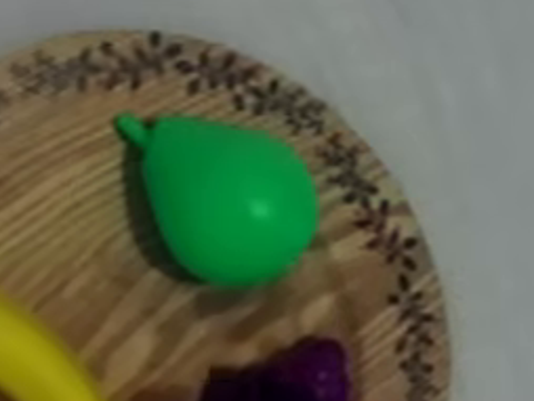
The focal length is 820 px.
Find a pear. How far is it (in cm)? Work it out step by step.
Position in the image: (232, 192)
Edge pixels: (201, 120), (265, 279)
Apparent size = sqrt((265 - 201)^2 + (279 - 120)^2) = 171 px
True size: about 7.7 cm
Distance = focal length * true size / apparent size = 820 * 7.7 / 171 = 36.9 cm
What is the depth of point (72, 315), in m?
0.37
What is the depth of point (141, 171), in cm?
39.0
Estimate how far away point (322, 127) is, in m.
0.42
